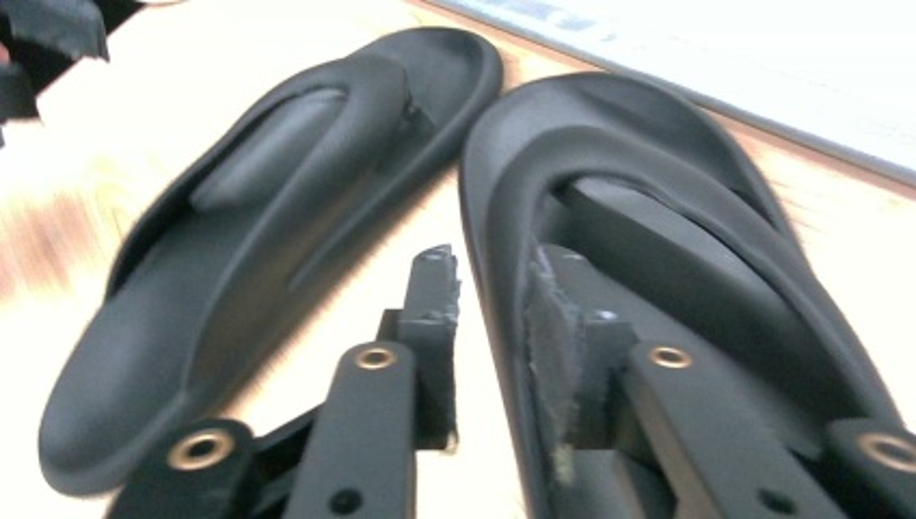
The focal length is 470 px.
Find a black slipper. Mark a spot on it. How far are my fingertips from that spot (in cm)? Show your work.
Where the fingertips would meet: at (494, 286), depth ≈ 11.2 cm
Black slipper: at (247, 243), depth ≈ 17.9 cm
Ahead = object depth - fingertip depth = 17.9 - 11.2 = 6.7 cm
Right of the fingertips ≈ -8.9 cm
Down from the fingertips ≈ -1.3 cm
Total distance = √(ahead² + right² + down²) = √(6.7² + (-8.9)² + (-1.3)²) = 11.2 cm
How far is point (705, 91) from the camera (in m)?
0.206
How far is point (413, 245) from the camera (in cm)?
22.3
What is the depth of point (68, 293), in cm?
28.4
